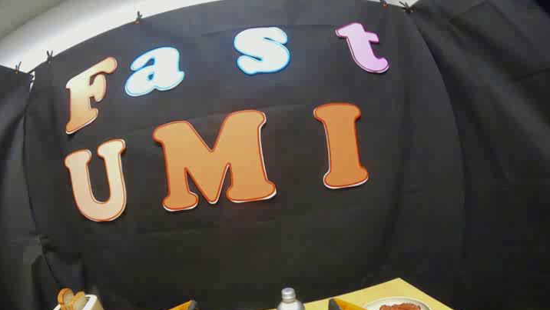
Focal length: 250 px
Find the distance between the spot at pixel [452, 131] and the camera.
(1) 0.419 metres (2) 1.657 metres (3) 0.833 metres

(3)

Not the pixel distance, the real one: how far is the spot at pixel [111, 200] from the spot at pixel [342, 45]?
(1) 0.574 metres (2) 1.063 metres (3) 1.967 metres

(2)

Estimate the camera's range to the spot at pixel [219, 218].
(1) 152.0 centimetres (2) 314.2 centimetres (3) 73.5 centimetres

(3)

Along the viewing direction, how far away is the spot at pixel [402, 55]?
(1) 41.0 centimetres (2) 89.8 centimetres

(2)

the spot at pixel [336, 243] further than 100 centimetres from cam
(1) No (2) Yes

(1)

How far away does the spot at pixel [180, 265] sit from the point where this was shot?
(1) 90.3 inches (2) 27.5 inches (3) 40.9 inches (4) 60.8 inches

(2)

